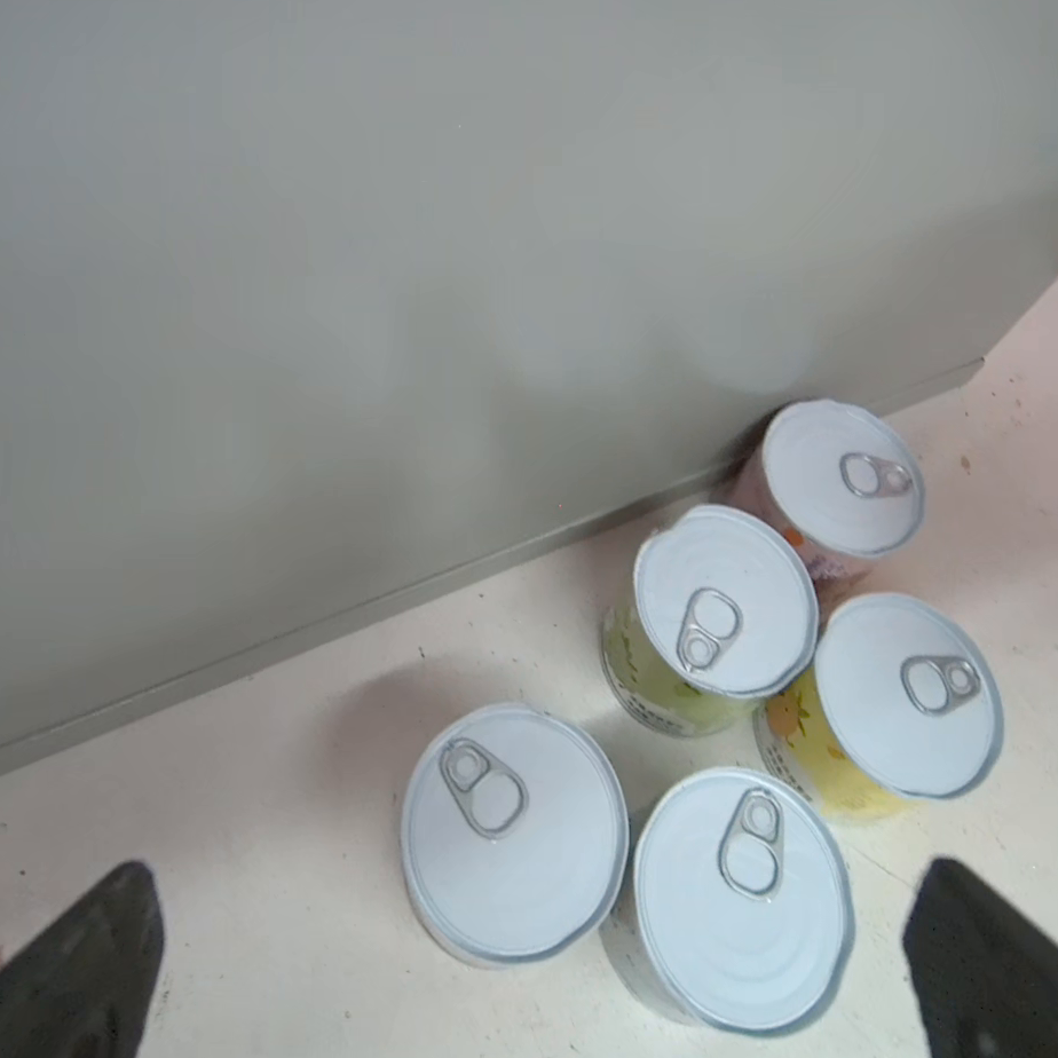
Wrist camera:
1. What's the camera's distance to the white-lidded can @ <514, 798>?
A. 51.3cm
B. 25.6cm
B
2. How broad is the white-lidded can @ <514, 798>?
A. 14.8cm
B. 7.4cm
B
